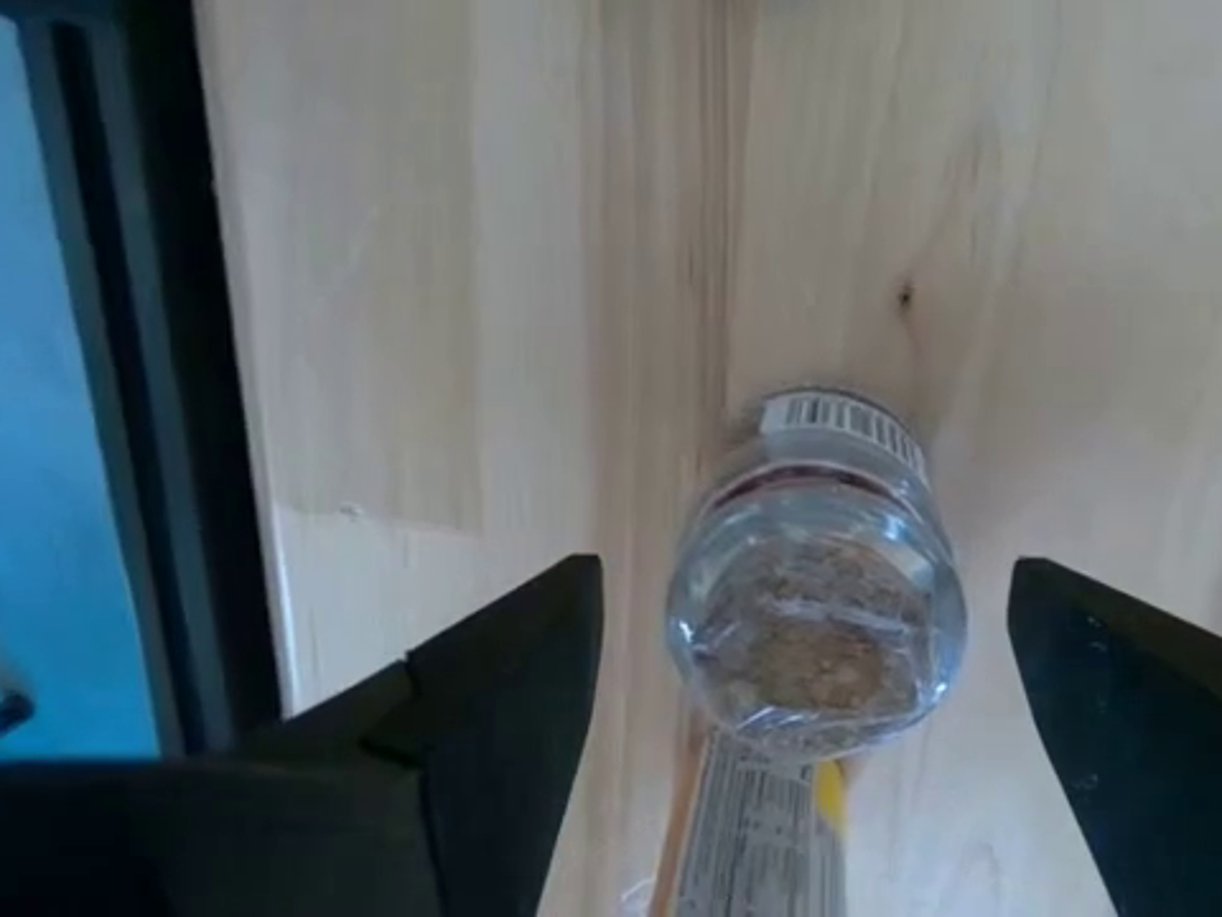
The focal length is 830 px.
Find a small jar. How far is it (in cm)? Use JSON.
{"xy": [818, 612], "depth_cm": 10.2}
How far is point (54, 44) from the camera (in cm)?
13.7
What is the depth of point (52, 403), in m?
0.163
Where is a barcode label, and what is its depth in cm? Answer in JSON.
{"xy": [805, 408], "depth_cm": 13.9}
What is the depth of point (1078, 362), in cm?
14.2
